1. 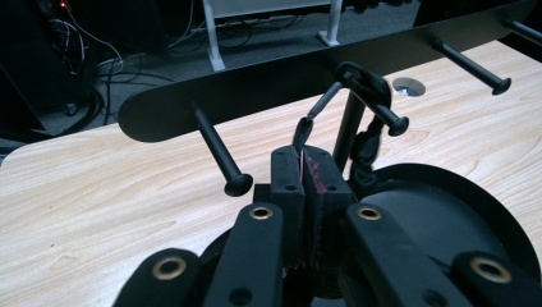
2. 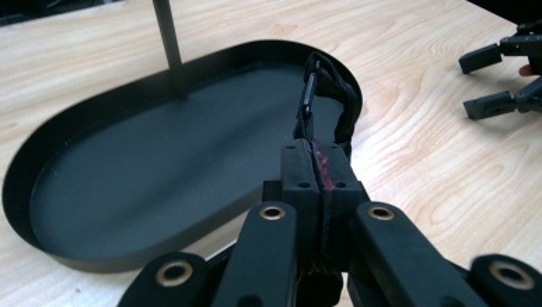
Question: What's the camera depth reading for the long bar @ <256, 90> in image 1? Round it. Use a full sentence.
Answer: The long bar @ <256, 90> in image 1 has a depth from the camera of 11 centimetres.

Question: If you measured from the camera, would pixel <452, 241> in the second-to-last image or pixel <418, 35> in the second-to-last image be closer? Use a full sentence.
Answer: From the camera's viewpoint, the closer of pixel <452, 241> in the second-to-last image and pixel <418, 35> in the second-to-last image is pixel <418, 35> in the second-to-last image.

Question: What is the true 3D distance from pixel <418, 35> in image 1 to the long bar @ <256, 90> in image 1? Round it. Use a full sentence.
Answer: Pixel <418, 35> in image 1 and the long bar @ <256, 90> in image 1 are 9 centimetres apart.

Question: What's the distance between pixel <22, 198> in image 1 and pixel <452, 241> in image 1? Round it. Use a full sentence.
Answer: The actual distance between pixel <22, 198> in image 1 and pixel <452, 241> in image 1 is close to 44 centimetres.

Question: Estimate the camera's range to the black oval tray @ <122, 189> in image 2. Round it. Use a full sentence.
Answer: The black oval tray @ <122, 189> in image 2 has a depth from the camera of 24 centimetres.

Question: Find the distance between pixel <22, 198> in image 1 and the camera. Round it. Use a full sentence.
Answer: The depth of pixel <22, 198> in image 1 is 30 centimetres.

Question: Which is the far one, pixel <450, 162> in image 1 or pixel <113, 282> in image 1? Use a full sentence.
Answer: Of pixel <450, 162> in image 1 and pixel <113, 282> in image 1, the camera is farther from pixel <450, 162> in image 1.

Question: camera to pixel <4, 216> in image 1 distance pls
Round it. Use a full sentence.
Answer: The z-distance from the camera to pixel <4, 216> in image 1 is 28 centimetres.

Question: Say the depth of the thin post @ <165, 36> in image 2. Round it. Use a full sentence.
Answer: The thin post @ <165, 36> in image 2 sits 25 centimetres from the camera.

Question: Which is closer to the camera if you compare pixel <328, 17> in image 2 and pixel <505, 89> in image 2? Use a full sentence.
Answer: Between pixel <505, 89> in image 2 and pixel <328, 17> in image 2, the nearer to the camera turns out to be pixel <505, 89> in image 2.

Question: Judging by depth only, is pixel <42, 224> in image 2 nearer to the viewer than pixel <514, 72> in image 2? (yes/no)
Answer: yes

